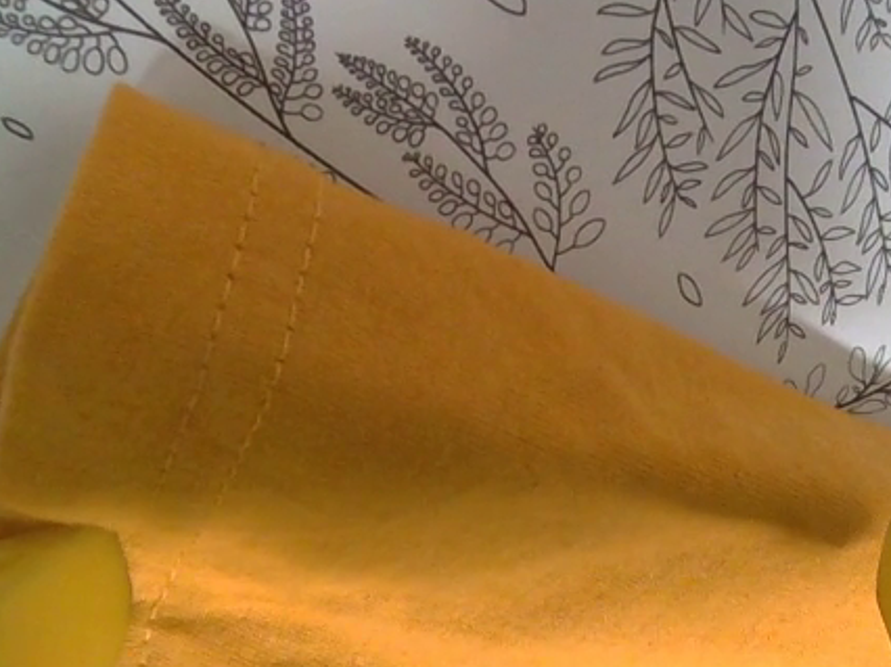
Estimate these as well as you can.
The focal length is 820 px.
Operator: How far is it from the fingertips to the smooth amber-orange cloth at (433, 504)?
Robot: Distance is 13 millimetres.
